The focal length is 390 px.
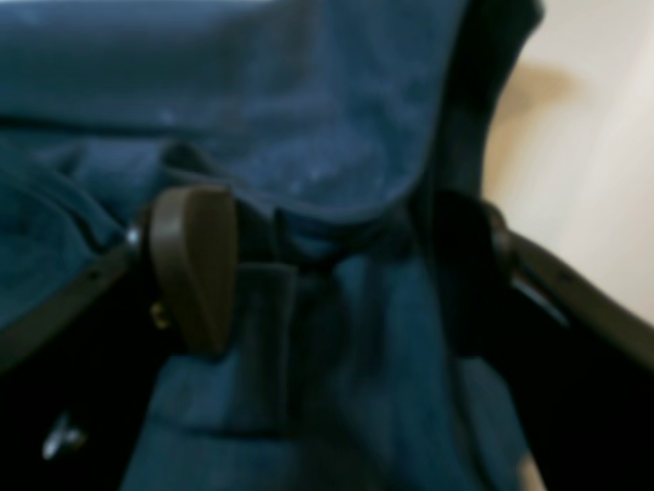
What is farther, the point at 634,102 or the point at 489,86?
the point at 634,102

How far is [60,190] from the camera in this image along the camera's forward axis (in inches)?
4.62

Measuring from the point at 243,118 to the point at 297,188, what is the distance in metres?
0.029

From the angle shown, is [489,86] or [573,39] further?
[573,39]

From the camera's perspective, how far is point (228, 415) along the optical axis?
4.14 inches

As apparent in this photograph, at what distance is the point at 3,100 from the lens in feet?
0.399

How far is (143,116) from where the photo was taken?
123mm

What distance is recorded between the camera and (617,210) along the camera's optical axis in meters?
0.142

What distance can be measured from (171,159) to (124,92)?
0.089 ft

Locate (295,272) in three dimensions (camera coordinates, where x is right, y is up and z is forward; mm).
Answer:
(-9, -8, 112)

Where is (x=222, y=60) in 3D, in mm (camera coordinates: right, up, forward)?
(-32, 58, 123)

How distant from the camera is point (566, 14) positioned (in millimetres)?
149

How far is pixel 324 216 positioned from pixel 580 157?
10.4cm

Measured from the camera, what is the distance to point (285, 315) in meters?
0.109

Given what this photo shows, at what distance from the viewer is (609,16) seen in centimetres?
15.0

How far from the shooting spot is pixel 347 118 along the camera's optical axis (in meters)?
0.118

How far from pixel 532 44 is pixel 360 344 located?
0.428ft

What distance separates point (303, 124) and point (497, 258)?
0.072 m

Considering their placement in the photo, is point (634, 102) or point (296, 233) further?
point (634, 102)

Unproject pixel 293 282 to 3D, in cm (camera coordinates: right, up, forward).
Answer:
(-0.9, -1.0, 11.1)
